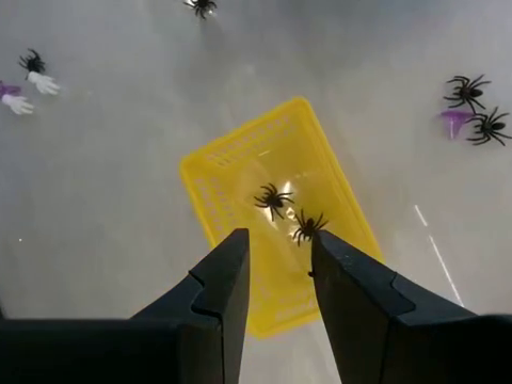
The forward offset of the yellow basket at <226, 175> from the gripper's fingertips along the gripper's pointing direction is 8.0 inches.
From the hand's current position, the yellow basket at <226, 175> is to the left.
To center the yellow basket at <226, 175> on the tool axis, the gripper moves 1.5 inches to the left and 1.7 inches down.
